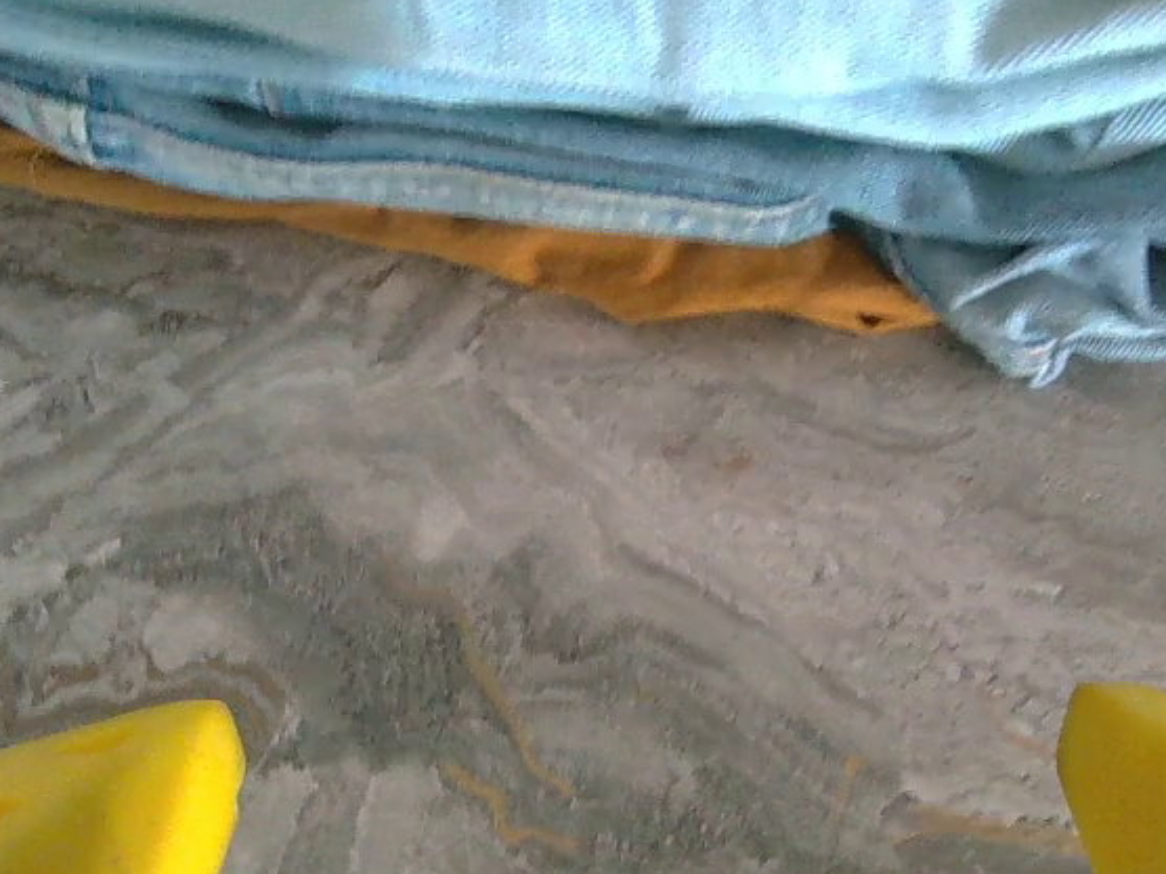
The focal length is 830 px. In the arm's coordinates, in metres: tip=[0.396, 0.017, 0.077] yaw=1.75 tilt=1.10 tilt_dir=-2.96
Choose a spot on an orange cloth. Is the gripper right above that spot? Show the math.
Orange cloth: pixel (827, 281)
Going straight down, the gripper lands at: (648, 845)
Gap right in the picture ≈ 0.043 m
Gap up in the picture ≈ 0.116 m
Picture right, in the arm's axes = (cos(yaw), sin(yaw)) = (cos(1.75), sin(1.75)) = (-0.178, 0.984)
Picture up, in the arm's axes = (-sin(yaw), cos(yaw)) = (-0.984, -0.178)
Move = gap right × picture right + gap up × picture up = 0.043 × (-0.178, 0.984) + 0.116 × (-0.984, -0.178) = (-0.122, 0.022) m
New position = tip + move = (0.396, 0.017) + (-0.122, 0.022) = (0.274, 0.039) m
Length of the move = √((-0.122)² + 0.022²) = 0.124 m
Lined up (within 0.02 m)? 0.124 ≥ 0.02, so no
